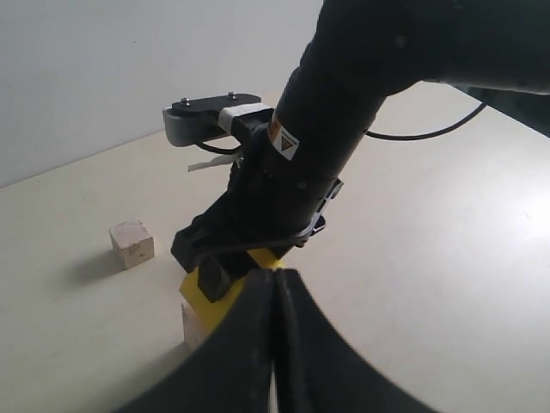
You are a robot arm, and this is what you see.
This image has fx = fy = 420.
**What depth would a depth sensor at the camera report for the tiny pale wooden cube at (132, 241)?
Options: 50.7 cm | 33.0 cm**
50.7 cm

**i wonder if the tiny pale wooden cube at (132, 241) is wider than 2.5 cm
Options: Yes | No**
Yes

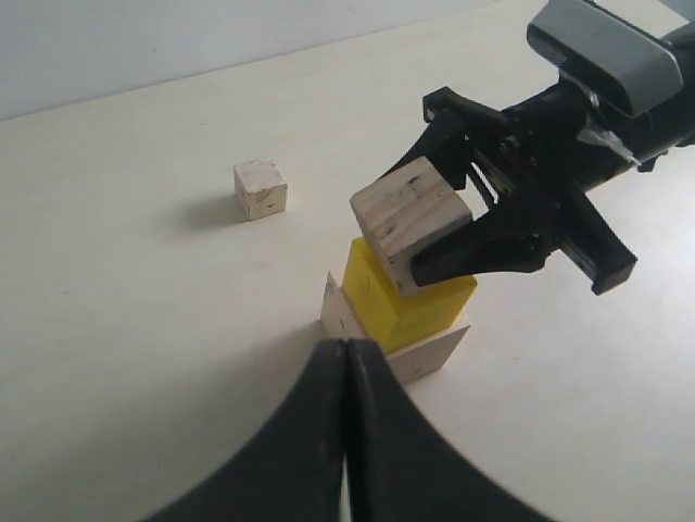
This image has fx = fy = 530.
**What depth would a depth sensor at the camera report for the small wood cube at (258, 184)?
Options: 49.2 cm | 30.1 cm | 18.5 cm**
49.2 cm

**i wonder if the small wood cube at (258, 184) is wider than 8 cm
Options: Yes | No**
No

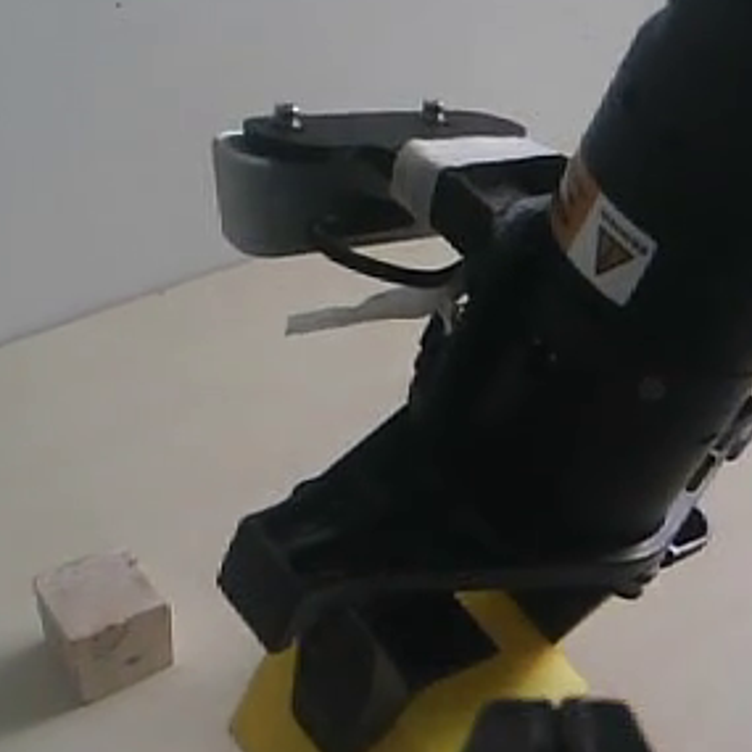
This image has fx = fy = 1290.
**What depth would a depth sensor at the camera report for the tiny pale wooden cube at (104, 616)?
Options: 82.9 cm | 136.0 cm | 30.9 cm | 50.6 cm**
50.6 cm

